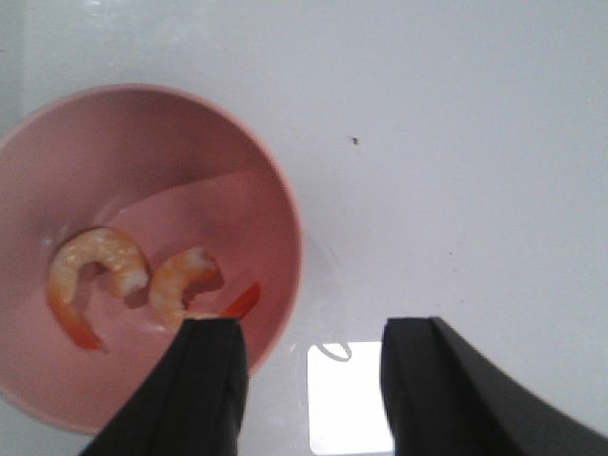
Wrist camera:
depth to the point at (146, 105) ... 8.0 in
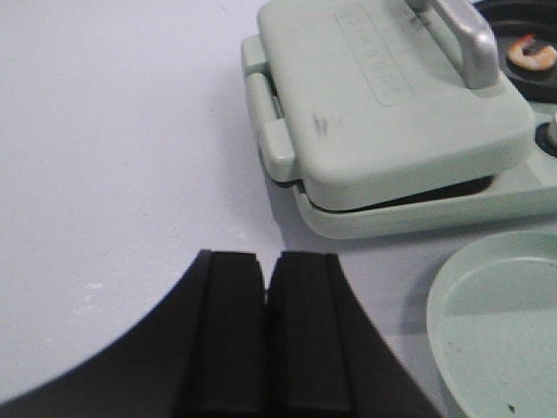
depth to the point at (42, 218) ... 18.3 in
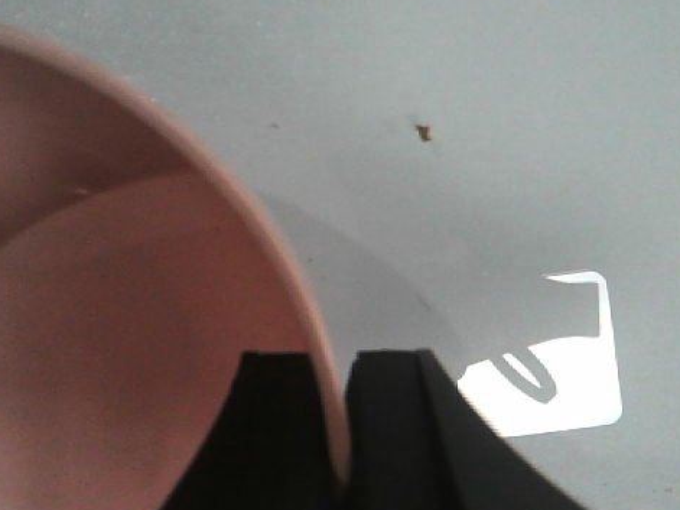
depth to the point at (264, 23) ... 5.9 in
